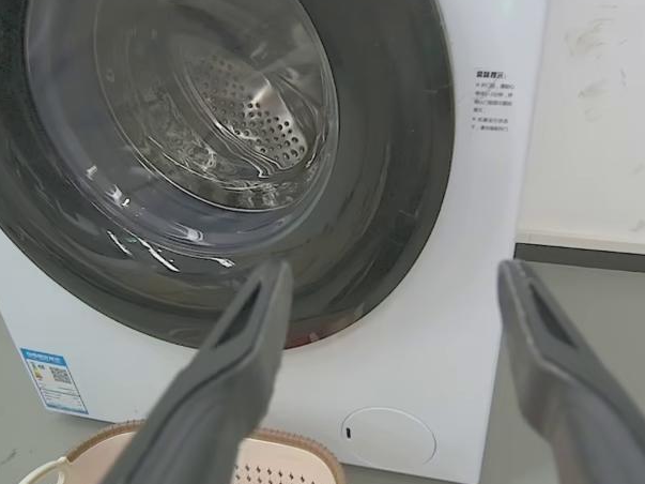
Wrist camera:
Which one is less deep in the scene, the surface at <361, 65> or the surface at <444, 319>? The surface at <361, 65>
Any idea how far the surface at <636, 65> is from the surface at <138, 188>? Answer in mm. 840 millimetres
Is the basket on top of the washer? No, the basket is down in front of the washer.
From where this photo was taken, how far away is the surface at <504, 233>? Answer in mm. 456 millimetres
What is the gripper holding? Nothing, it's empty
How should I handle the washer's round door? Grip it by its edge and swing it gently on its hinge without forcing it.
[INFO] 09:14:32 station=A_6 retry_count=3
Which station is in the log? The station in the log is A_6.
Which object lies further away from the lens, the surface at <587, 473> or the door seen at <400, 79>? The door seen at <400, 79>
